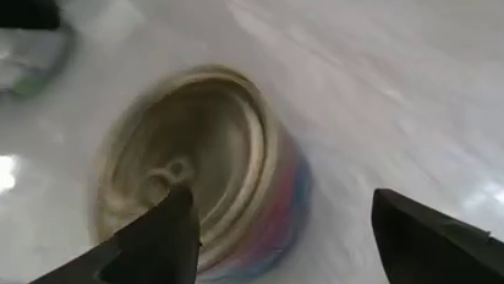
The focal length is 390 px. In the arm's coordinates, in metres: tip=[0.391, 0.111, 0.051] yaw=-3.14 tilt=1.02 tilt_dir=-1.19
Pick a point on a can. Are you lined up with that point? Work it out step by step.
Can: pixel (198, 137)
Where the gripper would land if lowered vertically: (351, 247)
Error right in the picture ≈ -0.042 m
Error up in the picture ≈ 0.038 m
Picture right, in the arm's axes = (cos(yaw), sin(yaw)) = (cos(-3.14), sin(-3.14)) = (-1.000, -0.002)
Picture up, in the arm's axes = (-sin(yaw), cos(yaw)) = (0.002, -1.000)
Move = error right × picture right + error up × picture up = -0.042 × (-1.000, -0.002) + 0.038 × (0.002, -1.000) = (0.042, -0.038) m
Goal = tip + move = (0.391, 0.111) + (0.042, -0.038) = (0.433, 0.073) m
Length of the move = √(0.042² + (-0.038)²) = 0.057 m
Lined up (within 0.02 m)? 0.057 ≥ 0.02, so no
